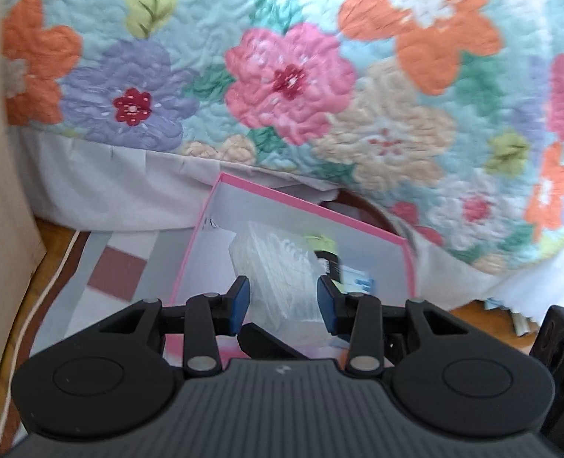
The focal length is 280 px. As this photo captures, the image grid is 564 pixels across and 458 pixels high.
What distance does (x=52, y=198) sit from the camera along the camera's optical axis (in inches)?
10.93

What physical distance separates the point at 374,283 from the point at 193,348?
407 millimetres

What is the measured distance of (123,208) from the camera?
13.19 inches

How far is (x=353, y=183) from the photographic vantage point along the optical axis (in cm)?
37.1

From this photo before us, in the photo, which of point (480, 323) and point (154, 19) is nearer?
point (154, 19)

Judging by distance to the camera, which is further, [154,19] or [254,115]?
[254,115]

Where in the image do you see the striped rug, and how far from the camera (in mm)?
(104, 283), 302 mm

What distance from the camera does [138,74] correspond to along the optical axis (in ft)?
0.77

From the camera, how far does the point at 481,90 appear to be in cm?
20.8

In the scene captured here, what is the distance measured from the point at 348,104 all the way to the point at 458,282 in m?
0.35

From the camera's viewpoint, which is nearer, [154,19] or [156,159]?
[154,19]

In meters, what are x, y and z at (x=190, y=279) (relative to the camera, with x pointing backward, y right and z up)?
(-0.341, -0.118, -0.066)

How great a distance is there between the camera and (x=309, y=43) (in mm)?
260

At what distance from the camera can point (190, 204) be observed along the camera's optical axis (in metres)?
0.38

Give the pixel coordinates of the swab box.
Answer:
(279,275)

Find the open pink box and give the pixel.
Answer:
[376,227]

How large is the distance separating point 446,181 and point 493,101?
122 millimetres

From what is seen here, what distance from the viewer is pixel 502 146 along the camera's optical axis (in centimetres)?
24.0

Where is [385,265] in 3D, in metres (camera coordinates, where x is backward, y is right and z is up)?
(-0.417, 0.164, -0.059)

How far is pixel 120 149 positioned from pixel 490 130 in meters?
0.44
